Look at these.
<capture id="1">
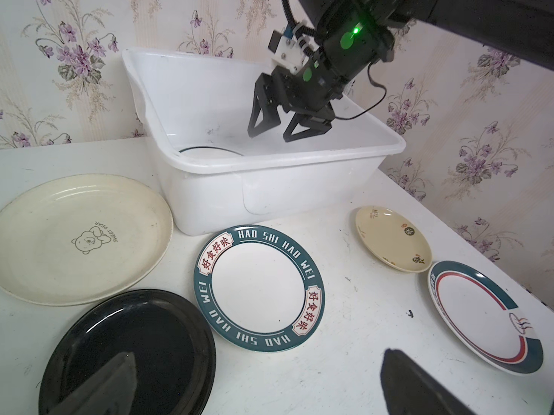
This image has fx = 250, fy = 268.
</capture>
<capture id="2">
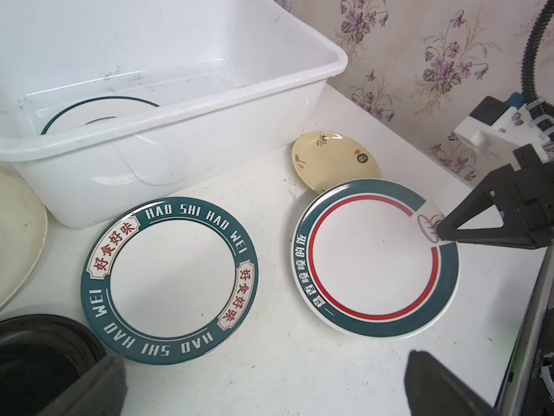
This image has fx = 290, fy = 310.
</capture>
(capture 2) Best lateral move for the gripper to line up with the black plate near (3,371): left.
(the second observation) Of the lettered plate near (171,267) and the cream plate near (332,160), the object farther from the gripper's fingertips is the cream plate.
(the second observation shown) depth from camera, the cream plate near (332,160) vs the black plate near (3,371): farther
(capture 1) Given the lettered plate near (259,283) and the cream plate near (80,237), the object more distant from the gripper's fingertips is the cream plate.
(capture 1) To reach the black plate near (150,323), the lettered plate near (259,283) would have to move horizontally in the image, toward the left.
